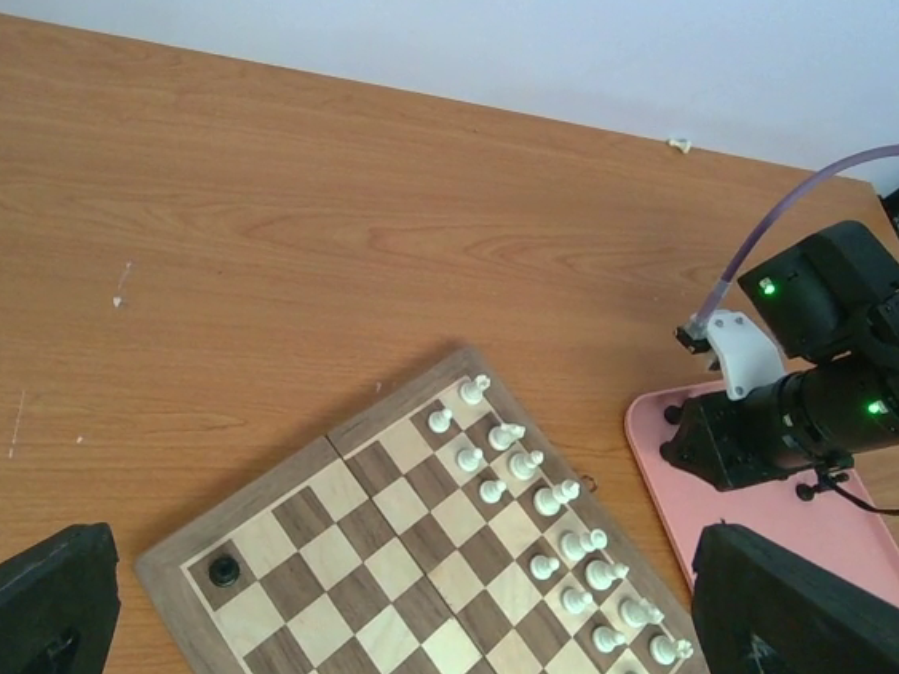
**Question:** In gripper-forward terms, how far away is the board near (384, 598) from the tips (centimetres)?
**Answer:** 22

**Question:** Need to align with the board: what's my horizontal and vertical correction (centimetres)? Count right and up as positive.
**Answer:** -1, -24

